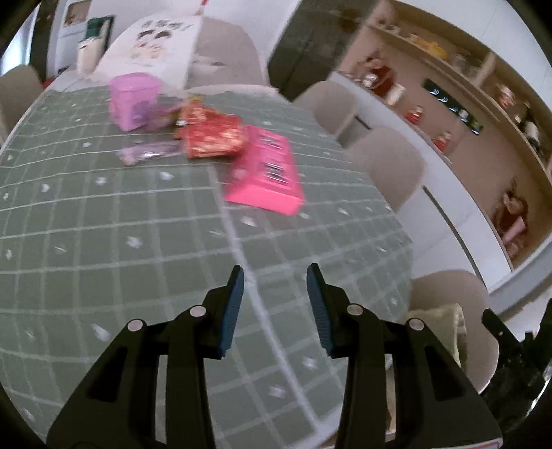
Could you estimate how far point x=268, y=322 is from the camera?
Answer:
207mm
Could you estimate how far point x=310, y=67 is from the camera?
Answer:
1316mm
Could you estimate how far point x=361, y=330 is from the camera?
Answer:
64mm
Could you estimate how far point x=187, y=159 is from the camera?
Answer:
302mm
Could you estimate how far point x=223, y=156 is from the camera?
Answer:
338mm
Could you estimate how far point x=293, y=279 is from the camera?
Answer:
253mm
